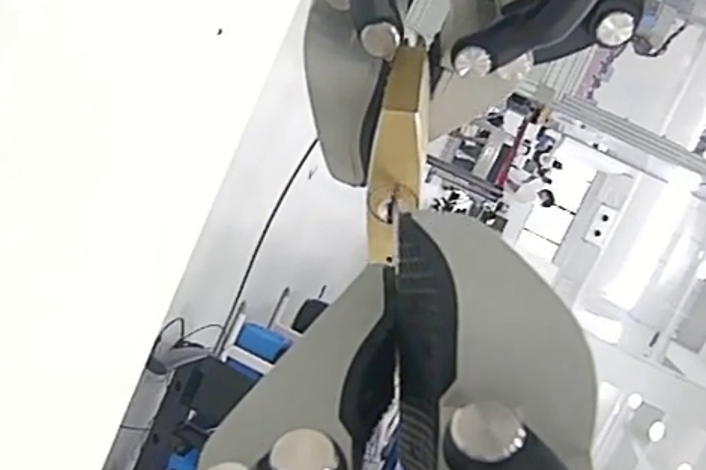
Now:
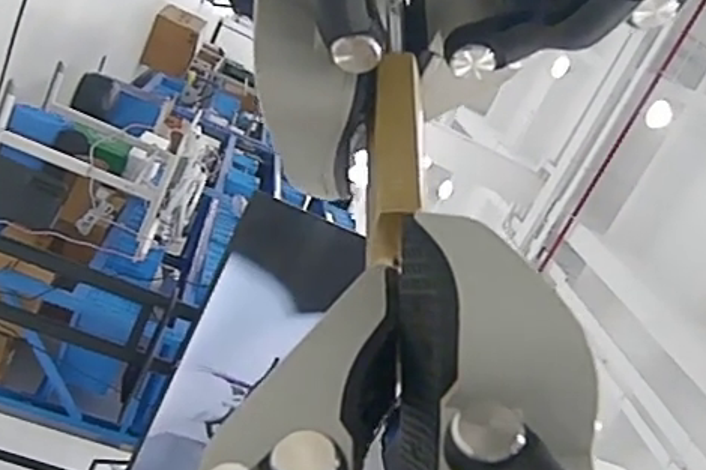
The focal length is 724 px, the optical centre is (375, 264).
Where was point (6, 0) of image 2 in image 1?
[246, 233]
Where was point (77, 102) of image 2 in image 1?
[297, 324]
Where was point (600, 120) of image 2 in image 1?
out of view
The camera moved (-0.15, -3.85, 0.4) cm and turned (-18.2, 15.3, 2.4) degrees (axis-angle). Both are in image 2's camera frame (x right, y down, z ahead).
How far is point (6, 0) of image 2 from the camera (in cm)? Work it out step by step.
Match in image 1: (246, 233)
Lens distortion: too large to triangulate
Depth by eye ≈ 242.0 cm
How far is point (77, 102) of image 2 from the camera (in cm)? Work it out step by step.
Match in image 1: (297, 324)
Lens distortion: too large to triangulate
Depth by eye ≈ 388.5 cm
